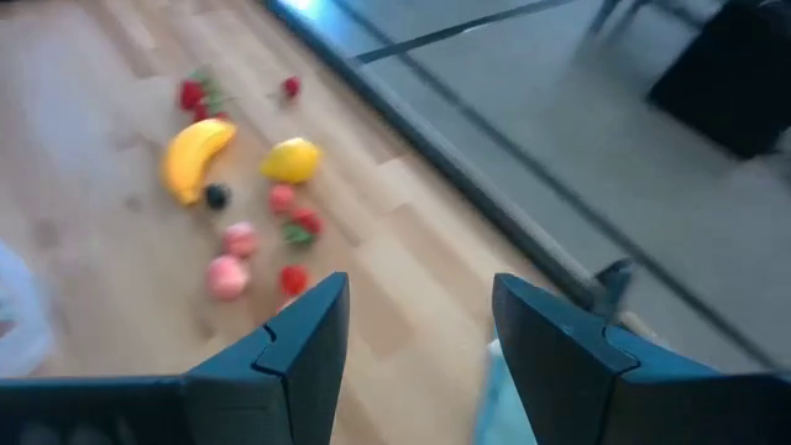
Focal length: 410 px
Q1. On which side of the gripper does the lemon appear in the picture, right or left?
A1. left

Q2. To line up sideways with the banana, should the gripper move to the left or to the right?
A2. left

Q3. Moving the gripper 56 cm ahead, are its fingertips left short of the lemon?
A3. nope

